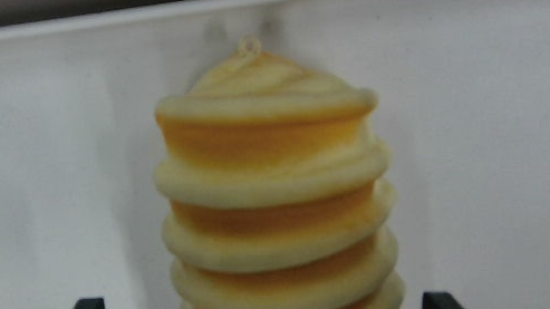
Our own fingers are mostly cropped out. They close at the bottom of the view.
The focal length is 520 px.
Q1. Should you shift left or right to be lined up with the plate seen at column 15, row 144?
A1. left

